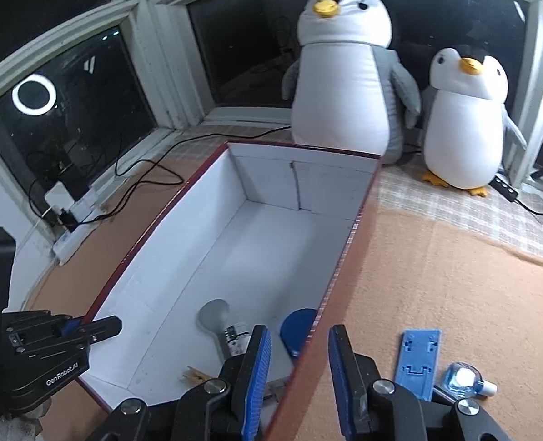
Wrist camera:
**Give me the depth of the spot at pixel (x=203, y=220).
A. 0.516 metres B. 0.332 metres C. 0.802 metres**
B

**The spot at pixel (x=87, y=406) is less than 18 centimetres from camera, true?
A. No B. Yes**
A

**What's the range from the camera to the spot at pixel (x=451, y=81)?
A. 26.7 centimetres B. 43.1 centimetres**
A

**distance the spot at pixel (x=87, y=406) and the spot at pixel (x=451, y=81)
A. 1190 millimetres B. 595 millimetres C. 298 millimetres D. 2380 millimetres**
B

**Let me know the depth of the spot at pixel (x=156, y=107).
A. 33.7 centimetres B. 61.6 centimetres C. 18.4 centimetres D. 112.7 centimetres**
B

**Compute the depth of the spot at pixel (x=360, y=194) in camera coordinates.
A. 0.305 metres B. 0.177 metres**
A

